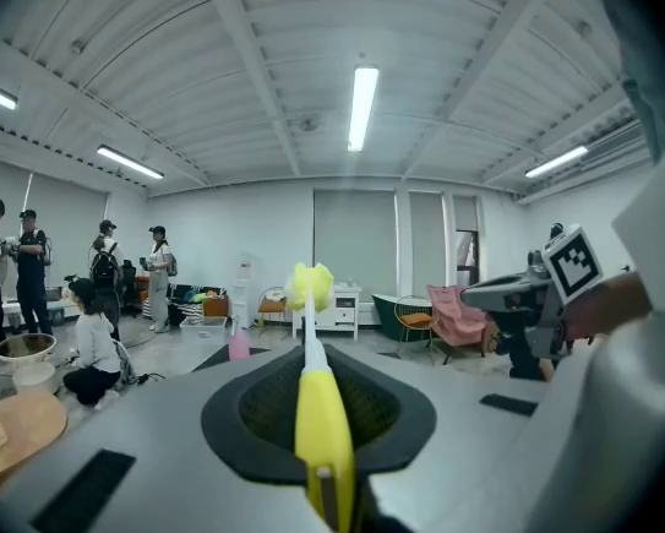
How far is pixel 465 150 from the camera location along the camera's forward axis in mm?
2301

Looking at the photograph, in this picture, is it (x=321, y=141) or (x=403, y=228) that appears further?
(x=403, y=228)

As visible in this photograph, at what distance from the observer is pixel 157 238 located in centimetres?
200.6

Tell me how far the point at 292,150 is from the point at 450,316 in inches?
114.86

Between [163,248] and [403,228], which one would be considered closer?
[163,248]

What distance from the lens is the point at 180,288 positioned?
2989 mm

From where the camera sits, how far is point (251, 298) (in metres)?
2.989

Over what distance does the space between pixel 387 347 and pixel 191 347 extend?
2635mm

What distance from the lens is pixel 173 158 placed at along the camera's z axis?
6.329ft

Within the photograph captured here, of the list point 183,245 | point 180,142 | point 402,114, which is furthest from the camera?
point 183,245

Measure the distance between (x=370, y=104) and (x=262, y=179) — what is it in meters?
2.304

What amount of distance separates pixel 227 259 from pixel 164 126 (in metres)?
2.366

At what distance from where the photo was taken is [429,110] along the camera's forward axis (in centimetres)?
166.1

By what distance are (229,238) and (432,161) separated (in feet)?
12.806

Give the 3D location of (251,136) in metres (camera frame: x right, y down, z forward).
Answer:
(-1.055, -1.753, 2.002)

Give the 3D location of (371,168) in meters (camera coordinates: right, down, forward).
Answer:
(0.706, -1.692, 2.955)

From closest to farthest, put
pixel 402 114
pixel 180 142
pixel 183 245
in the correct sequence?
pixel 402 114 → pixel 180 142 → pixel 183 245

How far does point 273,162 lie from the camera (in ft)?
8.995

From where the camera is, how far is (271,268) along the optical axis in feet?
10.294

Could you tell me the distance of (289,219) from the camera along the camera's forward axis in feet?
10.353

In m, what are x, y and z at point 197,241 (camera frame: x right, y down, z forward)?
(-2.645, -0.469, 3.061)

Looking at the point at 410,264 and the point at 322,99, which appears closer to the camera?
the point at 322,99

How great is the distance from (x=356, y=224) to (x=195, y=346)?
3.200 metres
